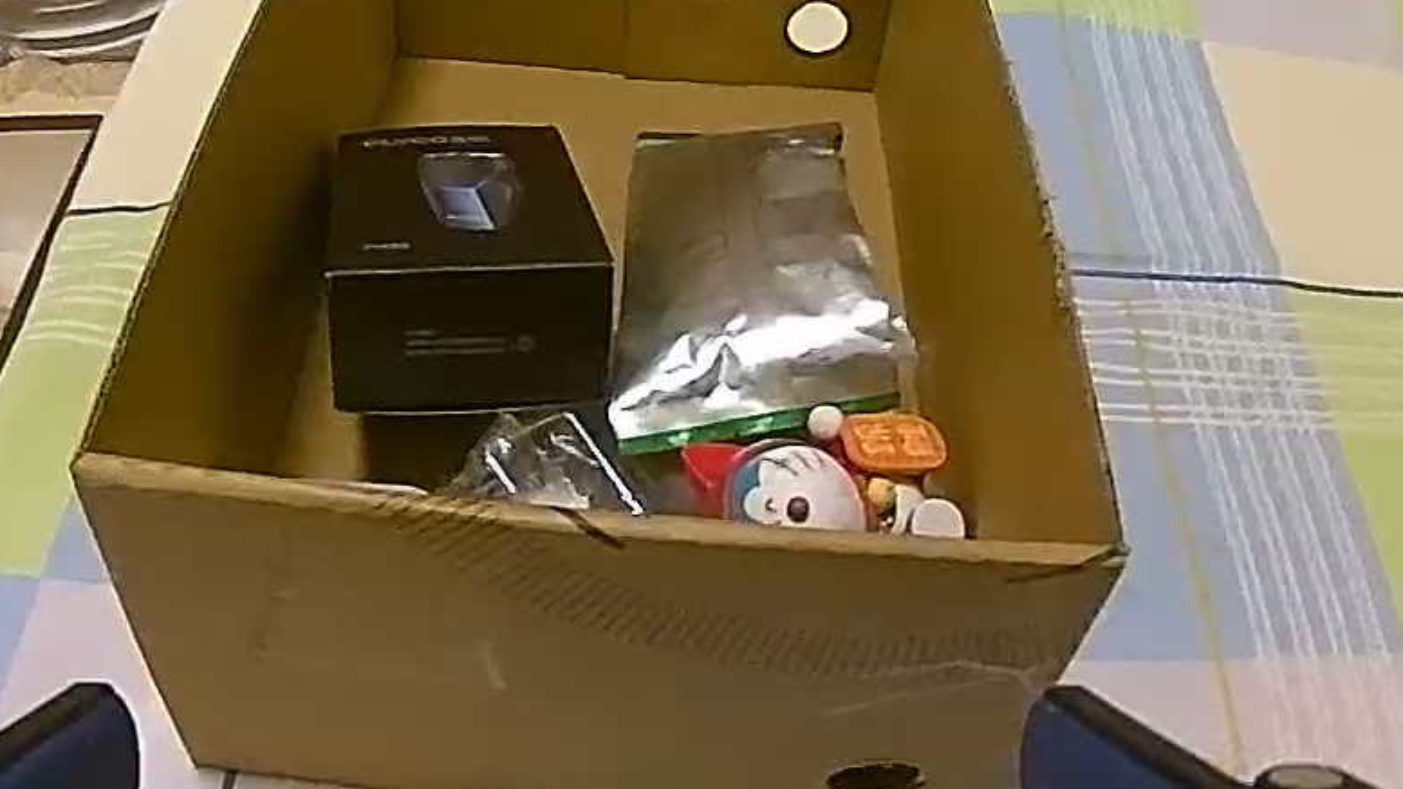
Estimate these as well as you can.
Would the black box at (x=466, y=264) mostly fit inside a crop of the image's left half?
yes

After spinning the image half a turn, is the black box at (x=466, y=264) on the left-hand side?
no

